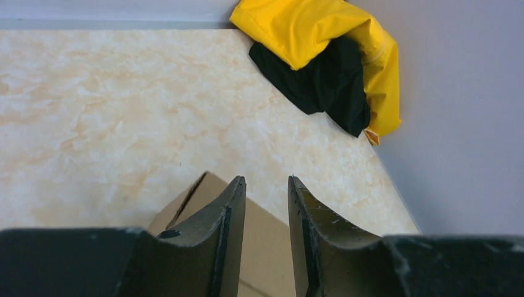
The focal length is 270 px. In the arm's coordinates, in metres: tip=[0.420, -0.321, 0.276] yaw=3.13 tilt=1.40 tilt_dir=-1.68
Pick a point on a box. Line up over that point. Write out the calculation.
Box: at (266, 262)
Where the gripper would land: (171, 247)
Gap right in the picture ≈ 0.043 m
Gap up in the picture ≈ -0.031 m
Picture right, in the arm's axes = (cos(yaw), sin(yaw)) = (cos(3.13), sin(3.13)) = (-1.000, 0.012)
Picture up, in the arm's axes = (-sin(yaw), cos(yaw)) = (-0.012, -1.000)
Move = gap right × picture right + gap up × picture up = 0.043 × (-1.000, 0.012) + (-0.031) × (-0.012, -1.000) = (-0.043, 0.032) m
Target = tip + move = (0.420, -0.321) + (-0.043, 0.032) = (0.377, -0.289) m
Length of the move = √((-0.043)² + 0.032²) = 0.054 m
Lined up already (within 0.02 m)? 0.054 ≥ 0.02, so no
